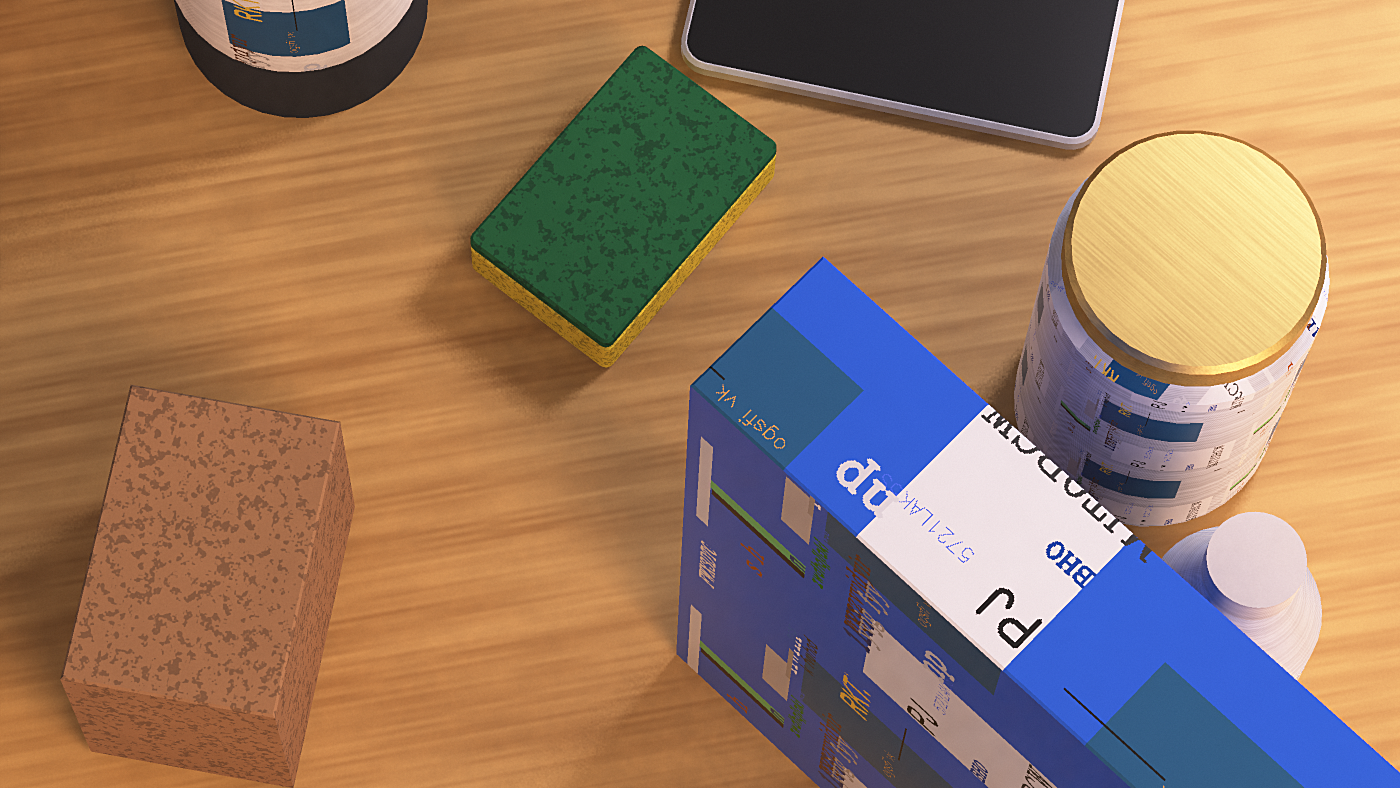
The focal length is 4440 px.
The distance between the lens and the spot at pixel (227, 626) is one hundred thirty-nine centimetres.
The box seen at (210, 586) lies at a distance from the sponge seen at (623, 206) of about twenty-one centimetres.
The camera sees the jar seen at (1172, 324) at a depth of one hundred thirty-seven centimetres.
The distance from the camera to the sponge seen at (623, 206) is one hundred fifty-one centimetres.
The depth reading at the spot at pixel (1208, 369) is one hundred thirty-seven centimetres.
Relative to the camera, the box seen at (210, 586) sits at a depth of one hundred forty centimetres.
